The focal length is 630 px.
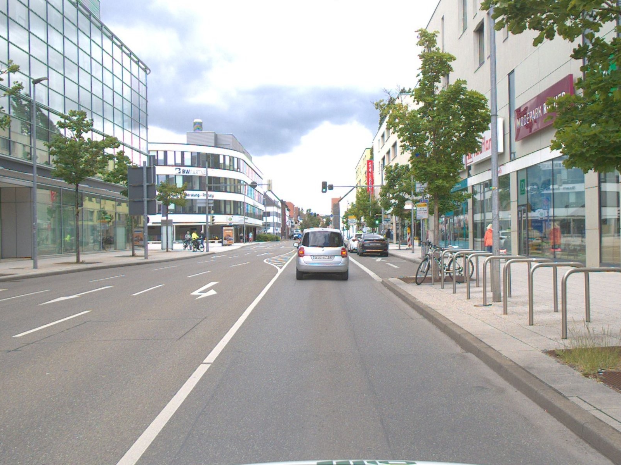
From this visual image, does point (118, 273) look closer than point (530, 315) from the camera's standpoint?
No

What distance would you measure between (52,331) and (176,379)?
15.4ft

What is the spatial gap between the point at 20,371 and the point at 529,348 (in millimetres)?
5822

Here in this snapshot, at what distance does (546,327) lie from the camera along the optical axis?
8762mm

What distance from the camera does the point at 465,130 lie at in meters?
17.2

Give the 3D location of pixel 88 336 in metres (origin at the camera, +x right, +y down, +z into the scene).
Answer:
(-3.28, 1.48, 9.43)

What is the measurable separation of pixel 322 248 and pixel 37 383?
1270 centimetres

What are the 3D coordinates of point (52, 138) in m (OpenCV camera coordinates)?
(-12.74, -4.46, 31.48)

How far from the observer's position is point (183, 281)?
66.5ft

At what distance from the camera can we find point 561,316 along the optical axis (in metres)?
9.69

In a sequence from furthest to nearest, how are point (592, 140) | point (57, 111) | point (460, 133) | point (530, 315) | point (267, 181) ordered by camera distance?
1. point (267, 181)
2. point (57, 111)
3. point (460, 133)
4. point (530, 315)
5. point (592, 140)

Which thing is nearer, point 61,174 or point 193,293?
point 193,293

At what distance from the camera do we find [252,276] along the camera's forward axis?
68.7 feet

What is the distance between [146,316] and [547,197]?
25.5 metres

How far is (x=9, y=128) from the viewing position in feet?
80.1

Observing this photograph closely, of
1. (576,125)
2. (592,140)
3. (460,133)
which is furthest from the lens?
(460,133)

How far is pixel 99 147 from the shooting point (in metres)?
32.5

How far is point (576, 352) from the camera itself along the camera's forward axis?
261 inches

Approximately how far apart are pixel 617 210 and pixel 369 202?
4848cm

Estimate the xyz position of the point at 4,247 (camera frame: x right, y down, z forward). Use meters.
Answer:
(-17.52, 0.84, 36.62)

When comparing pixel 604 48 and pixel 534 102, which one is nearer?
pixel 604 48

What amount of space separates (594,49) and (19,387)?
22.1ft

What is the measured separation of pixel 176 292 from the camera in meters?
16.0
